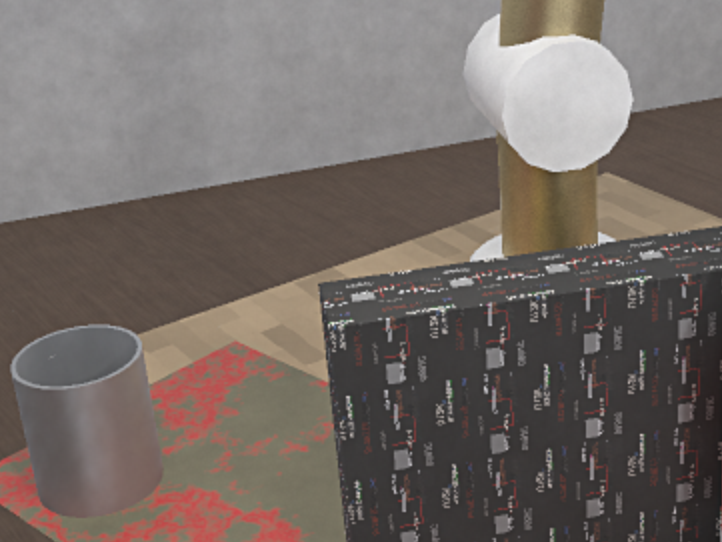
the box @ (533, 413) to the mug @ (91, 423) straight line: 30.4 centimetres
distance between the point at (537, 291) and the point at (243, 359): 41.6 centimetres
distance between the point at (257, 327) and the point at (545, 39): 34.9 centimetres
